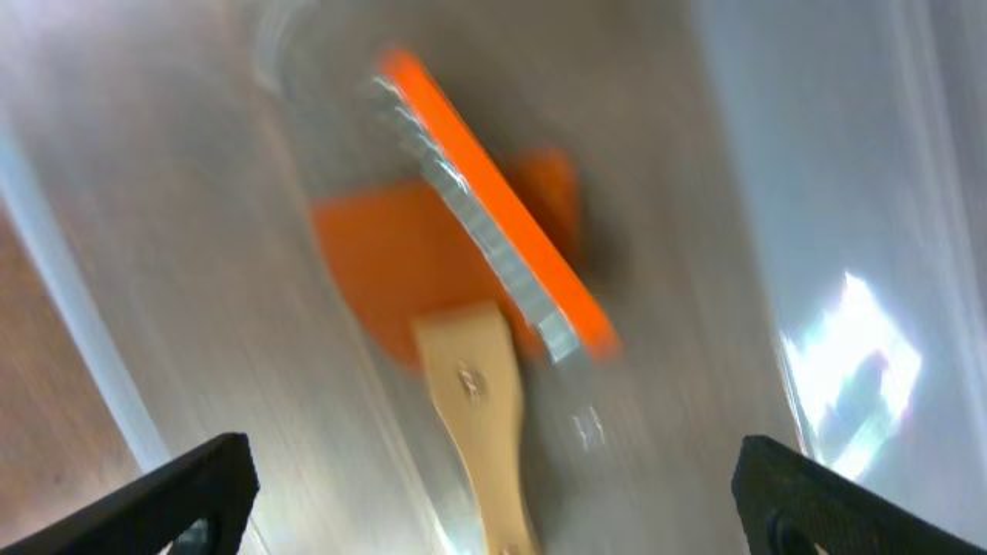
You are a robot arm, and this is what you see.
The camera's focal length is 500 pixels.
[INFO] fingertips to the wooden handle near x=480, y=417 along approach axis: 8.1 centimetres
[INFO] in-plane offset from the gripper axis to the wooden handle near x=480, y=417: left by 0.4 centimetres / down by 5.9 centimetres
